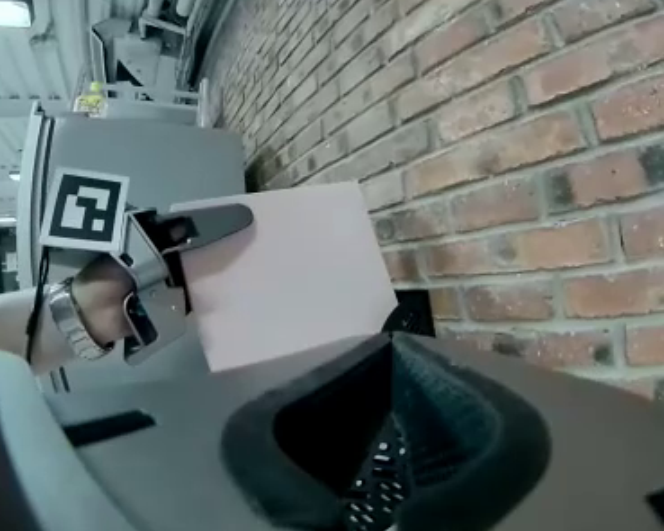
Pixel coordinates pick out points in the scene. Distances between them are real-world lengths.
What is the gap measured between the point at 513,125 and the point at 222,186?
674 millimetres

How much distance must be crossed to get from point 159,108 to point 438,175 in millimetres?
1326

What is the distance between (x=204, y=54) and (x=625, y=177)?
2380 mm

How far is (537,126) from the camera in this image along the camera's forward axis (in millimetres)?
205

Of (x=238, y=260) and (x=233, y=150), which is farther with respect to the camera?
(x=233, y=150)

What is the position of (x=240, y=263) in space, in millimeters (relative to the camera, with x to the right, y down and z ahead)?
(-94, 0, 284)

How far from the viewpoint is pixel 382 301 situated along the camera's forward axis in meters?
0.344

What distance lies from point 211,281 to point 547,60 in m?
0.419

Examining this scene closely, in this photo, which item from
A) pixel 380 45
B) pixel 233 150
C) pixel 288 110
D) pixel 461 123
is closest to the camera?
pixel 461 123

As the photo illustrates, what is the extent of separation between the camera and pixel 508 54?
0.203m

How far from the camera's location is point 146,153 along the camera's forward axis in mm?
578

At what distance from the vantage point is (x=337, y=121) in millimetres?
471

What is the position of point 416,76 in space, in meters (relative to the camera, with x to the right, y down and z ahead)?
(0.112, -0.266, 0.311)

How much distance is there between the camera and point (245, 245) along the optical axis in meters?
0.287

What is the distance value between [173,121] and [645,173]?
157.4cm

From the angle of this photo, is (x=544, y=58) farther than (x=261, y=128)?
No

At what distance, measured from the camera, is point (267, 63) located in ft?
2.303

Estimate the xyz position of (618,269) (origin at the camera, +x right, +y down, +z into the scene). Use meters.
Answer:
(0.267, 0.020, 0.175)

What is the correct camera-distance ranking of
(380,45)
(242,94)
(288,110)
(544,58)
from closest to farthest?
(544,58) < (380,45) < (288,110) < (242,94)

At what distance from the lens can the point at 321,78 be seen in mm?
491

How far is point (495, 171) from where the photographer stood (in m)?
0.257

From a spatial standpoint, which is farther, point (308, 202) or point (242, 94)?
point (242, 94)

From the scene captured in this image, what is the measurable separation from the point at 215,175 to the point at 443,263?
60.8 cm
